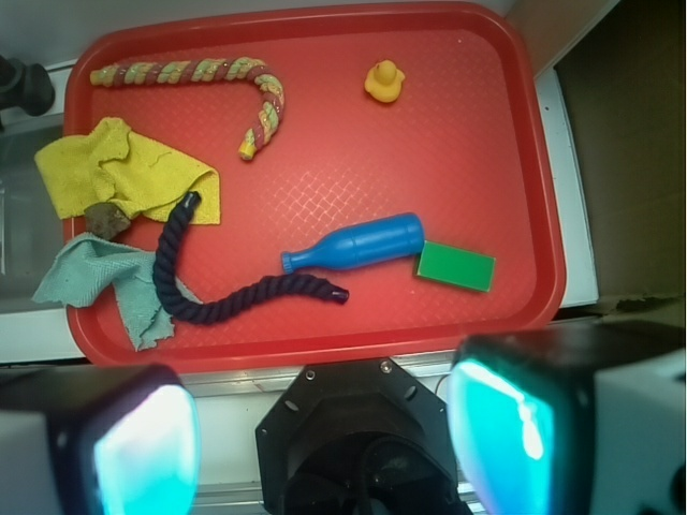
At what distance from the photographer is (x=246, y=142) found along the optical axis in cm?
29.4

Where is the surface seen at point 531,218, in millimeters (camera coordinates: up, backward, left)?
(39, -302, -179)

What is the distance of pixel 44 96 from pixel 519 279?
0.457 m

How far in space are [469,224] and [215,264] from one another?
0.716ft

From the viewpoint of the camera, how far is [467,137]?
30.8cm

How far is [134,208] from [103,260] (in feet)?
0.155

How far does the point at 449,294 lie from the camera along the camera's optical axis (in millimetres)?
295

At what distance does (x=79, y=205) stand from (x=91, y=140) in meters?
0.055

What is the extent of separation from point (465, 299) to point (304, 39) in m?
0.271

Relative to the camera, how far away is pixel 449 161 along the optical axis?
30.6 centimetres

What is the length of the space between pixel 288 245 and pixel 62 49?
0.926 feet

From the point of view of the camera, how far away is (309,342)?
0.286 m

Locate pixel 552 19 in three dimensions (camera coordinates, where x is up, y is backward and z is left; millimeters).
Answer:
(202, -269, -188)

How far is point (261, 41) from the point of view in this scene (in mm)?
310

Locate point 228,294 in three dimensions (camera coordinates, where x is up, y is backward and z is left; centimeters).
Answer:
(-2.6, -29.2, 8.1)

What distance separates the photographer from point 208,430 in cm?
29.3

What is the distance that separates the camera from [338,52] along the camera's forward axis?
0.312m

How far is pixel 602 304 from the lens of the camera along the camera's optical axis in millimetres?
304
